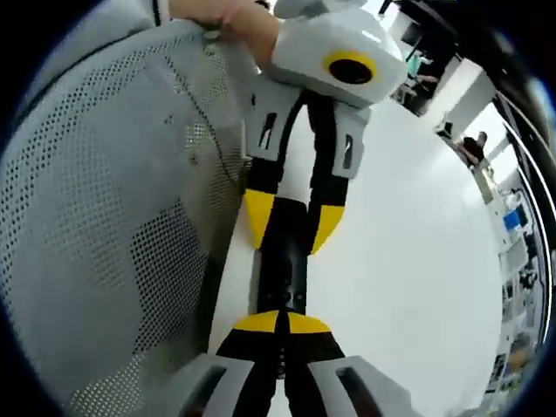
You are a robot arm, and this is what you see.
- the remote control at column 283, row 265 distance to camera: 14.0 centimetres
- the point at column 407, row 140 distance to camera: 36.8 centimetres
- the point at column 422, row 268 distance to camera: 18.8 centimetres
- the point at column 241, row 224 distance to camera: 15.8 centimetres
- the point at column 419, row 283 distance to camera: 17.5 centimetres
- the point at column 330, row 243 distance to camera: 17.2 centimetres
